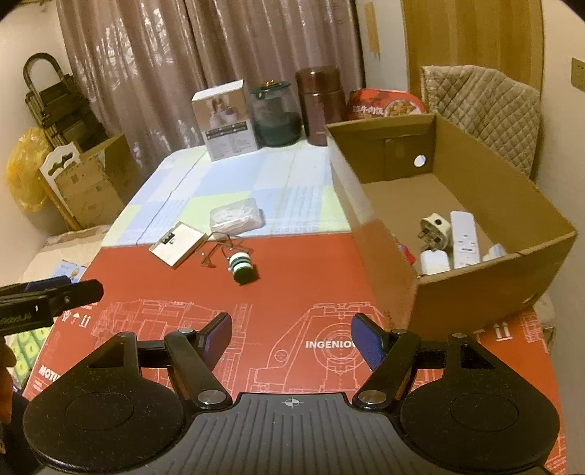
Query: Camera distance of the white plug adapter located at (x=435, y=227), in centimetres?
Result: It's 31.9 cm away.
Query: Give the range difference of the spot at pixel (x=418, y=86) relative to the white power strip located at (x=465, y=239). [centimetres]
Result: 25.9 cm farther.
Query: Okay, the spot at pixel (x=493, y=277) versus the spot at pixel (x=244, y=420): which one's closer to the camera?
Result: Going with the spot at pixel (x=244, y=420).
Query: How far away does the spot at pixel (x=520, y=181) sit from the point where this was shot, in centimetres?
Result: Looks like 24.1 cm.
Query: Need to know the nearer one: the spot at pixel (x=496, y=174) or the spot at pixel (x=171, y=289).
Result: The spot at pixel (x=496, y=174) is closer to the camera.
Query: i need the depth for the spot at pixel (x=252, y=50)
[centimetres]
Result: I'd say 122.4 cm.
